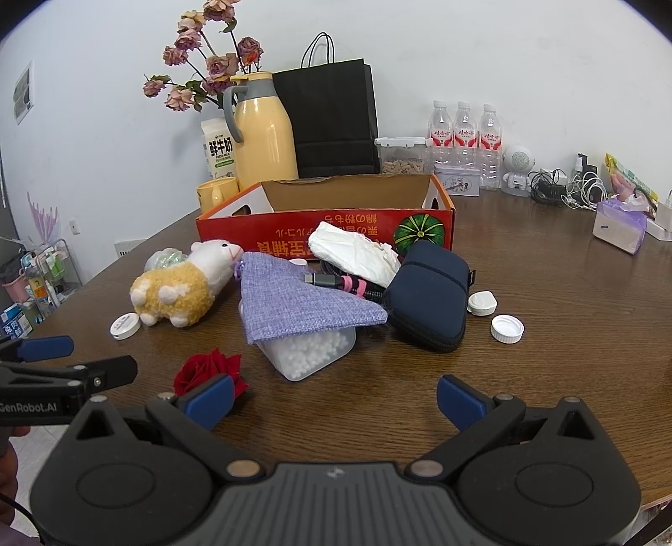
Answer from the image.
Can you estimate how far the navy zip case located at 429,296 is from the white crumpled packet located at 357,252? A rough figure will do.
9 cm
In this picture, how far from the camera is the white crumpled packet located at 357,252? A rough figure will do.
29 cm
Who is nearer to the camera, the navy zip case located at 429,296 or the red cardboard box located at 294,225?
The navy zip case
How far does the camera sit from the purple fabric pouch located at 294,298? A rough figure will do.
23 cm
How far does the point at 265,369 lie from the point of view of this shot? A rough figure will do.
24 cm
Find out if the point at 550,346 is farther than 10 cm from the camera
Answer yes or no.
Yes
